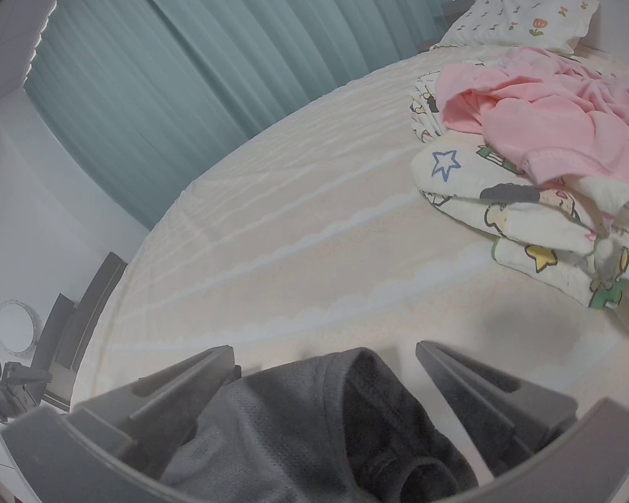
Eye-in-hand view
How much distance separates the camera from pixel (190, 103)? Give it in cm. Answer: approx. 105.0 cm
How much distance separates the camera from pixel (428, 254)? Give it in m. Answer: approx. 0.118 m
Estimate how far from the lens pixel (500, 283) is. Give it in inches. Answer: approx. 3.3 in
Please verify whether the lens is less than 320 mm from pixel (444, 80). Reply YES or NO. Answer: YES
